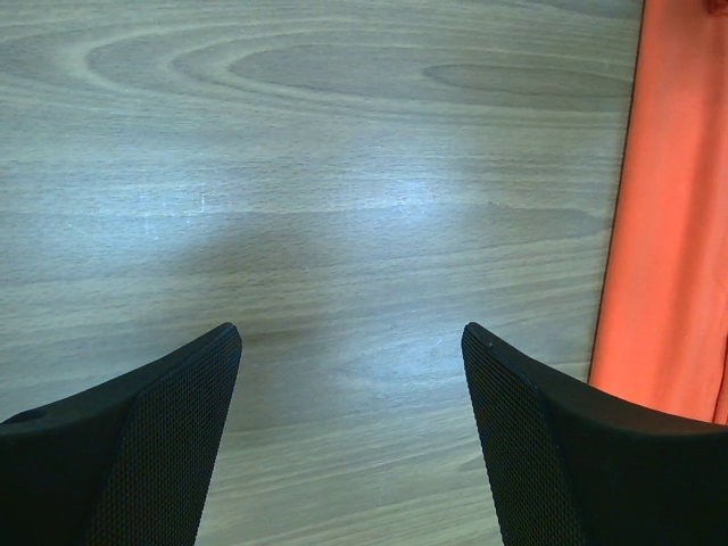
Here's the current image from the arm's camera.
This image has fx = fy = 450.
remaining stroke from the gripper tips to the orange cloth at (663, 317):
8 cm
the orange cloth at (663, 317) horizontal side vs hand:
right
